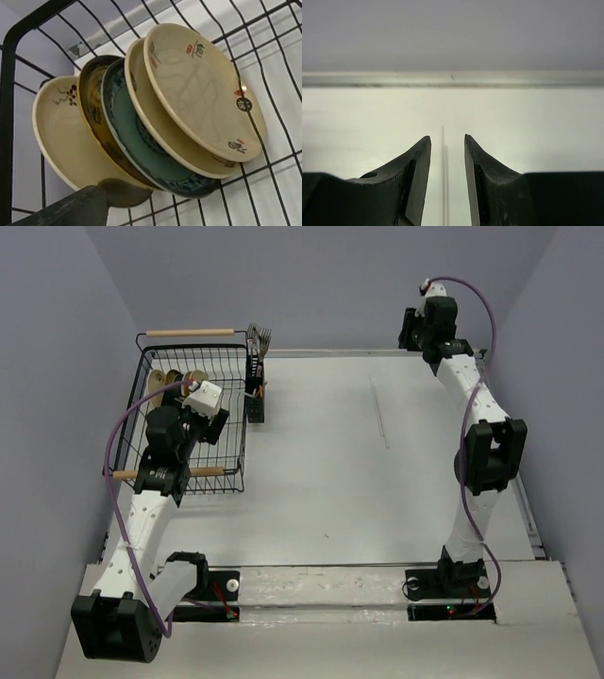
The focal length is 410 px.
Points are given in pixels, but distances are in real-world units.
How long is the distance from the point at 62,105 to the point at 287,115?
0.745 ft

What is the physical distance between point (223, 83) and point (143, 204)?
0.157 m

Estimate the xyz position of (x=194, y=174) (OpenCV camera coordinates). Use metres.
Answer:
(0.037, 0.053, 0.352)

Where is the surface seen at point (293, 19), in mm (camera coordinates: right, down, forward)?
(159, -106, 453)

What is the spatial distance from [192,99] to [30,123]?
0.834ft

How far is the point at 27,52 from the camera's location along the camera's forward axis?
0.601 m

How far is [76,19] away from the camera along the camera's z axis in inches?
24.87

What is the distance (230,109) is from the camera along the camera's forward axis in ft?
1.360

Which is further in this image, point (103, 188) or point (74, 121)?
point (74, 121)

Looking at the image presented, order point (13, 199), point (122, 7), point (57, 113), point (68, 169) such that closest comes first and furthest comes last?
point (68, 169) → point (57, 113) → point (13, 199) → point (122, 7)

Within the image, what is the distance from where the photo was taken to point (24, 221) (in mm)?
111

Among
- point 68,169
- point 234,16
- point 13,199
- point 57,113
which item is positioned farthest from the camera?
point 234,16

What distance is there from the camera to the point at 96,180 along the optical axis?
1.322 ft

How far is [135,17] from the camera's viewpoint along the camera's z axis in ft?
1.977

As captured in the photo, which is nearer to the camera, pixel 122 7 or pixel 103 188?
pixel 103 188

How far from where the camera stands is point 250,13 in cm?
49.2

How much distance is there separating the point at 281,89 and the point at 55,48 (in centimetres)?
36.3

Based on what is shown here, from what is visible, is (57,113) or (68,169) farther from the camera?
(57,113)

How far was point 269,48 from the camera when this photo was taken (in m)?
0.454

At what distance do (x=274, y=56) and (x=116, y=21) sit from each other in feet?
0.829

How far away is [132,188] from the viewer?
0.427 meters

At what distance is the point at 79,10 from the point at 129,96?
0.304 meters

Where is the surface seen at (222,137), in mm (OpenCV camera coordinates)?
(66, 22, 379)
